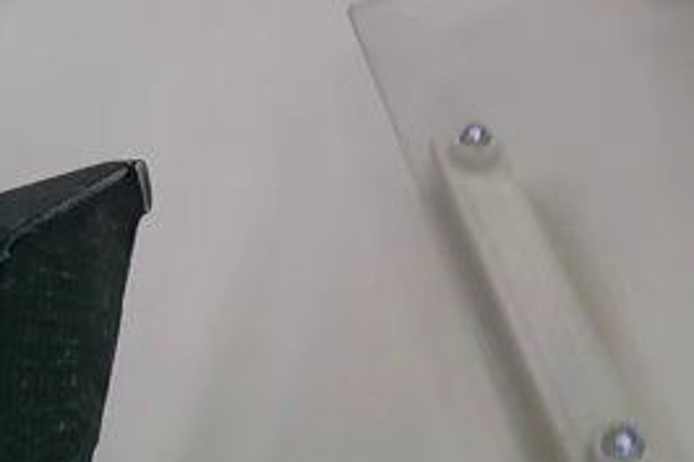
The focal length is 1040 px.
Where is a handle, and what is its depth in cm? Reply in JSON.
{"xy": [588, 405], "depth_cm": 24.0}
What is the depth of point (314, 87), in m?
0.354
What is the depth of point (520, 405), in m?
0.268
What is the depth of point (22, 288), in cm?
7.4
